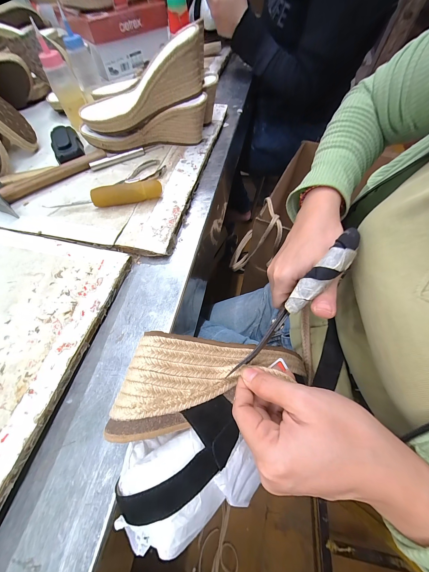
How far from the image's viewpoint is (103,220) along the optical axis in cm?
31.3

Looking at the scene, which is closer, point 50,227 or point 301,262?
point 301,262

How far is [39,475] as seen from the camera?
0.587 ft

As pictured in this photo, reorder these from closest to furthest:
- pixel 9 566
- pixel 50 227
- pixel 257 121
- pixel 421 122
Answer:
pixel 9 566
pixel 421 122
pixel 50 227
pixel 257 121

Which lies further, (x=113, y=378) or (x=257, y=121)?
(x=257, y=121)

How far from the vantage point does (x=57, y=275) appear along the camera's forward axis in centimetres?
26.6

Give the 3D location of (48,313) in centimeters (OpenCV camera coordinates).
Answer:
(-19.6, 3.3, 23.8)

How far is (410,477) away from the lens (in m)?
0.122

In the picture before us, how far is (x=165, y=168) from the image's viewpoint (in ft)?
1.204

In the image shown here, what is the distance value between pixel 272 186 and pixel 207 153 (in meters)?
0.976

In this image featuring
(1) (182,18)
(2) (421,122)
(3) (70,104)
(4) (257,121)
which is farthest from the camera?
(4) (257,121)

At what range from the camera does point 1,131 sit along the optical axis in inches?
14.32

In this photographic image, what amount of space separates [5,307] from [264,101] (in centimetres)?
82.3

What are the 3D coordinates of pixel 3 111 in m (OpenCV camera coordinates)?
(-0.386, -0.317, 0.371)

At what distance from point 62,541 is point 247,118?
2.542ft

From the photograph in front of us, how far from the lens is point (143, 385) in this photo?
16.5cm

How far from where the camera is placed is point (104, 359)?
0.745ft

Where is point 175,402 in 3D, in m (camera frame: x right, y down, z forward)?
(-0.032, 0.095, 0.169)

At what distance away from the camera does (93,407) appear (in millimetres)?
205

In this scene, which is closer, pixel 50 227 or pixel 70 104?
pixel 50 227

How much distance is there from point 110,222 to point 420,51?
1.263 feet

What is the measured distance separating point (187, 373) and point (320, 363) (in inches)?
7.02

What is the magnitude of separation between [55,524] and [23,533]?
2.4cm
